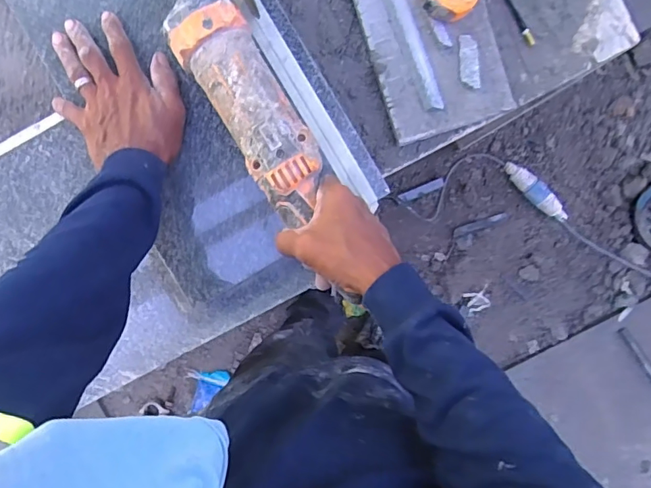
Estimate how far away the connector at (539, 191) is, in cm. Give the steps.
Edge pixels: (507, 162), (565, 220)
True size ≈ 20.6 cm
Apparent size = √((565 - 507)² + (220 - 162)²) = 82 px
Focal length ≈ 490 px
Distance = focal length × true size / apparent size = 490 × 20.6 / 82 = 123.1 cm
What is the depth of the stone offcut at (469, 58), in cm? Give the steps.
Edge pixels: (467, 34), (471, 88)
True size ≈ 5.7 cm
Apparent size = √((471 - 467)² + (88 - 34)²) = 54 px
Distance = focal length × true size / apparent size = 490 × 5.7 / 54 = 51.7 cm
